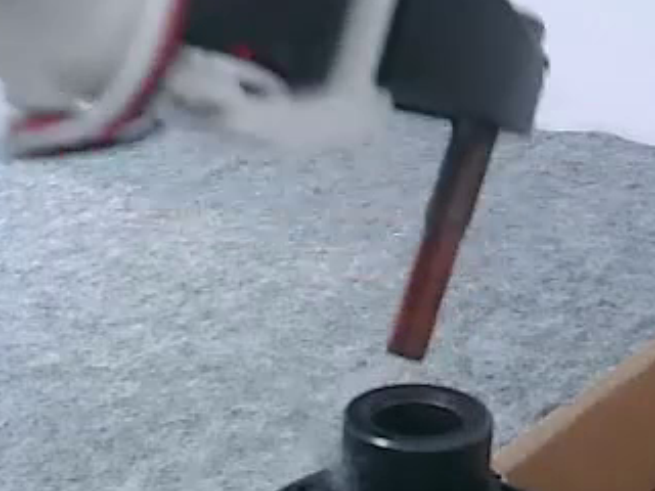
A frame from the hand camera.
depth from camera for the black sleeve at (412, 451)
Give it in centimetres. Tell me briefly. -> 10.2 cm or so.
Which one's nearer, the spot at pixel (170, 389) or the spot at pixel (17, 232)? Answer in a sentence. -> The spot at pixel (170, 389) is nearer the lens.
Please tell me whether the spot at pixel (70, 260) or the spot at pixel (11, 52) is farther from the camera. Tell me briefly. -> Farther: the spot at pixel (70, 260)
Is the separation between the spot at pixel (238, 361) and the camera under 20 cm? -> no
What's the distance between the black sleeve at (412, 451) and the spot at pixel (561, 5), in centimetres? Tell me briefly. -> ~39.1 cm
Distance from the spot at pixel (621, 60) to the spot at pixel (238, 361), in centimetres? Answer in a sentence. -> That's roughly 24.3 cm.
